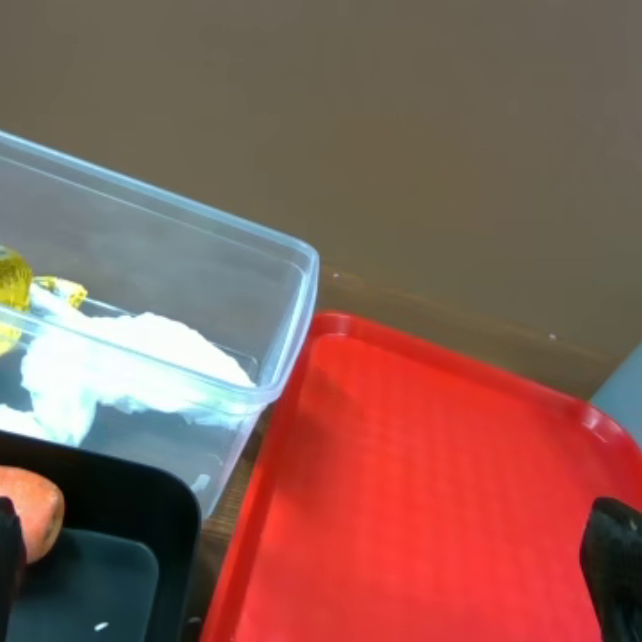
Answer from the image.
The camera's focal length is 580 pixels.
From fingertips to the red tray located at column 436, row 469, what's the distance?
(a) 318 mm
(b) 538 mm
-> a
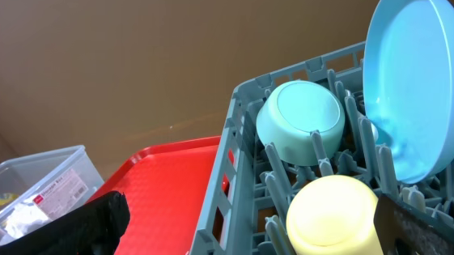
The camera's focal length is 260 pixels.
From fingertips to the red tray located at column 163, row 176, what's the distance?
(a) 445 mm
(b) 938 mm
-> a
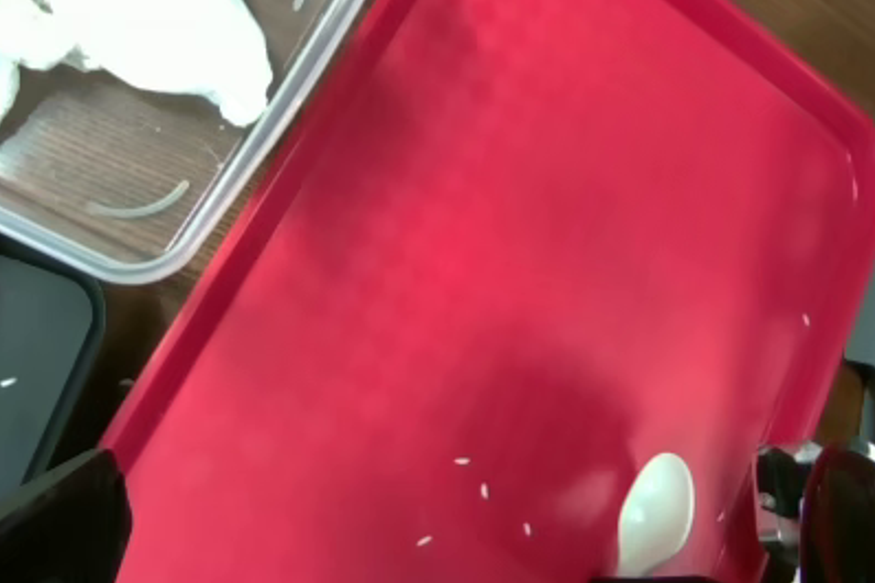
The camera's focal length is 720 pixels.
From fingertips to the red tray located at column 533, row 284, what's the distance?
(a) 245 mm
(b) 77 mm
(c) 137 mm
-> a
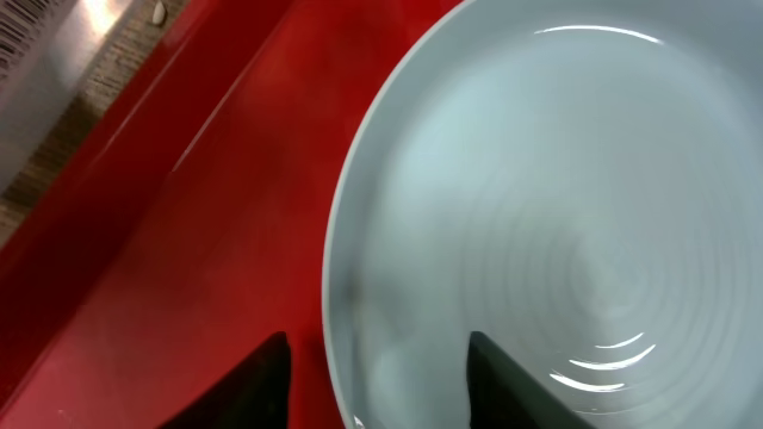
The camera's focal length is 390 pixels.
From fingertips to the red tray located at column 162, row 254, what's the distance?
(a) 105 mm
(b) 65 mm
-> b
